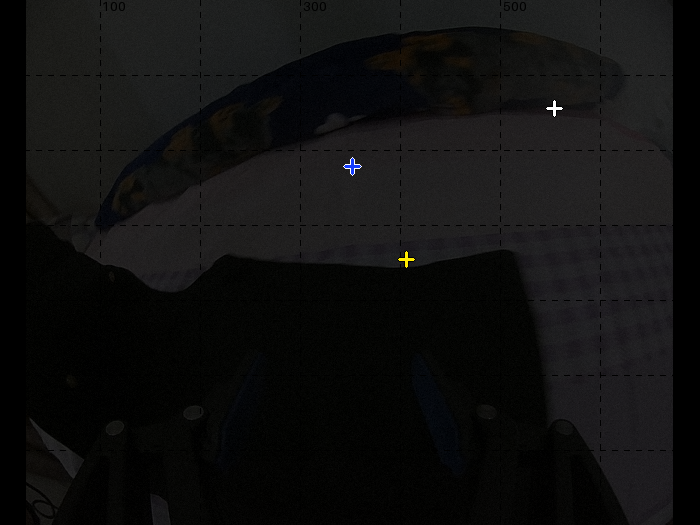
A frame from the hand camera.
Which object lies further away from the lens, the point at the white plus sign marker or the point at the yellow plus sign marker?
It would be the point at the white plus sign marker.
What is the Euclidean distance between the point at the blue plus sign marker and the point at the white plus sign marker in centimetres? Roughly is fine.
It comes to 37 cm.
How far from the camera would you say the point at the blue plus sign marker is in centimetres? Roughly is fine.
The depth is 34 cm.
